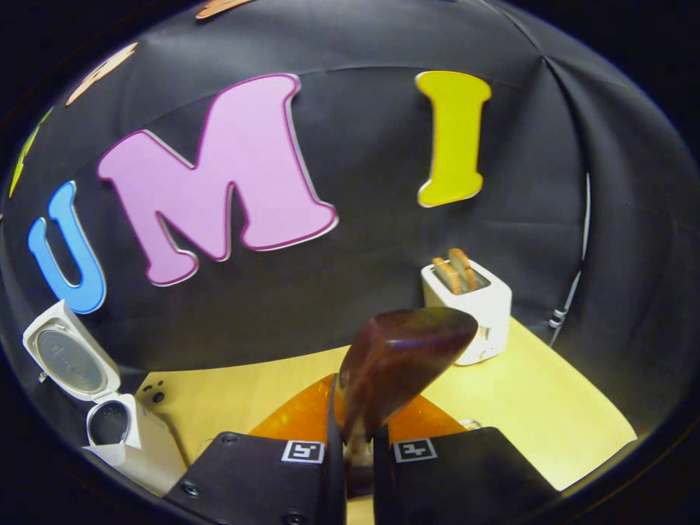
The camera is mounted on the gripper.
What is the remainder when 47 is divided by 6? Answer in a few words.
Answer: The remainder is 5
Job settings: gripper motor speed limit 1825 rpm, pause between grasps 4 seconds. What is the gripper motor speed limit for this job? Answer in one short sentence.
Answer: The gripper motor speed limit is 1825 rpm.
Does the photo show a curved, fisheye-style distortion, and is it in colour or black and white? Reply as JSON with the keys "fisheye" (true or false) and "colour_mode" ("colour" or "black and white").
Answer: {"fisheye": true, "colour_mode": "colour"}
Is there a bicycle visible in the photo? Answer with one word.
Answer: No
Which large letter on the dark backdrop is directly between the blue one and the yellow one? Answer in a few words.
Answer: The pink letter M
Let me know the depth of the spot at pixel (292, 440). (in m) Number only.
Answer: 0.065
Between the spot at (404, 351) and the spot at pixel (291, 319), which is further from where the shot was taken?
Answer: spot at pixel (291, 319)
